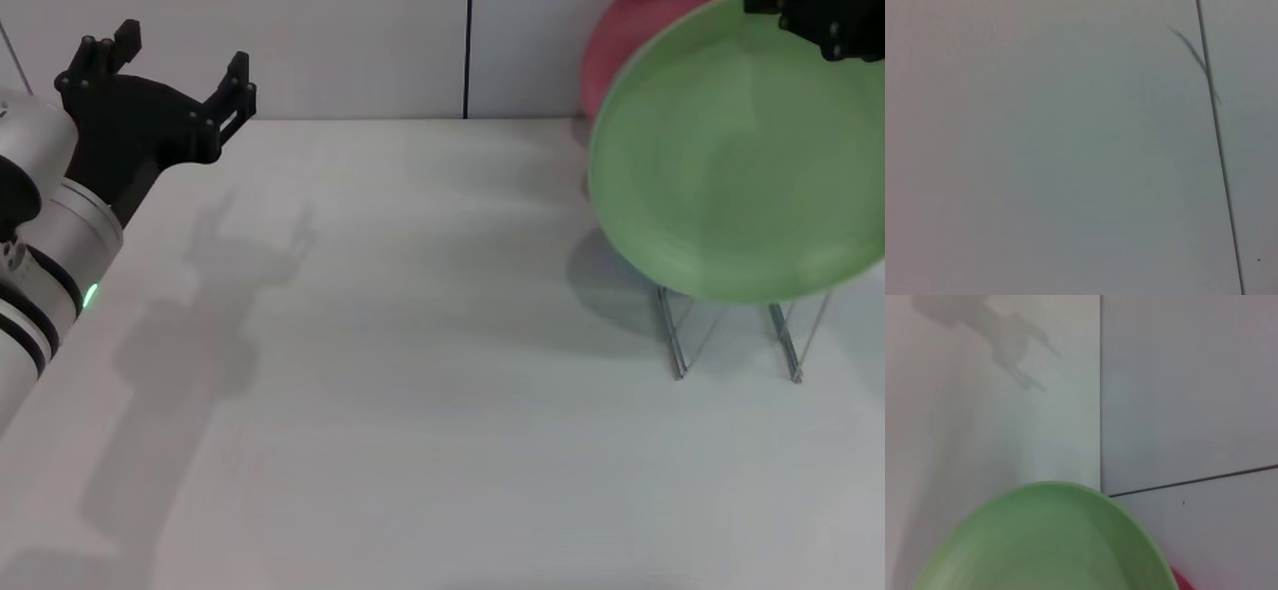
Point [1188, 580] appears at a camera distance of 392 millimetres.
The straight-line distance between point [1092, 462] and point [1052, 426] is 81 millimetres.
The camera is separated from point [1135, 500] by 464 millimetres.
